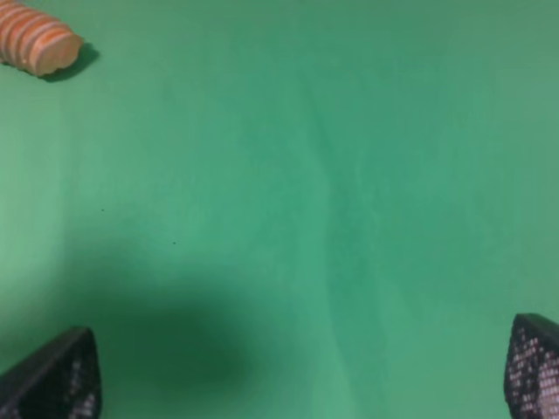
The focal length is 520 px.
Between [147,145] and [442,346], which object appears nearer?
[442,346]

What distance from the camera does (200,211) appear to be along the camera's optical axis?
40.4 centimetres

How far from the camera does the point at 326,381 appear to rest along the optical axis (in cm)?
32.1

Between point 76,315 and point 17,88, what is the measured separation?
0.260m

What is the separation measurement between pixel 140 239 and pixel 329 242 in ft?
0.464

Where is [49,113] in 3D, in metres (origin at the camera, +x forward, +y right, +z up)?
(0.482, -0.207, 0.090)

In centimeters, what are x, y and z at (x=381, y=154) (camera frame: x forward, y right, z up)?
(41.8, 8.2, 4.7)

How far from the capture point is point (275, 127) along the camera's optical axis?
447 mm

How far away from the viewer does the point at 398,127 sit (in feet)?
1.417

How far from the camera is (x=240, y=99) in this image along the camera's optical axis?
1.546 feet

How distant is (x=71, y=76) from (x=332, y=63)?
0.248m

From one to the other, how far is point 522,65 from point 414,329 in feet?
0.876

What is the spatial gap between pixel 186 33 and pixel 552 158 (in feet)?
1.162

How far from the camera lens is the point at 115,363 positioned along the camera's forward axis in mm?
342

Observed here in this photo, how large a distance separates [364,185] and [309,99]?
0.106m

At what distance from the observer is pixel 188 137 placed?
45.1cm

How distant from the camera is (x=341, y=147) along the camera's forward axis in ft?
1.398

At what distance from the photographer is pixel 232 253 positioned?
38.0 centimetres

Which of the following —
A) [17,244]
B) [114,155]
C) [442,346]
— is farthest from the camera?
[114,155]

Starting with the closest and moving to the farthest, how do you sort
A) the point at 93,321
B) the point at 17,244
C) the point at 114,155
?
the point at 93,321, the point at 17,244, the point at 114,155

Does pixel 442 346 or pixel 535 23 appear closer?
pixel 442 346

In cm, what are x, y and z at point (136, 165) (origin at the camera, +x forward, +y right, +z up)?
(43.8, -11.7, 4.0)

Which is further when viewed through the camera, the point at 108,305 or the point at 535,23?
the point at 535,23
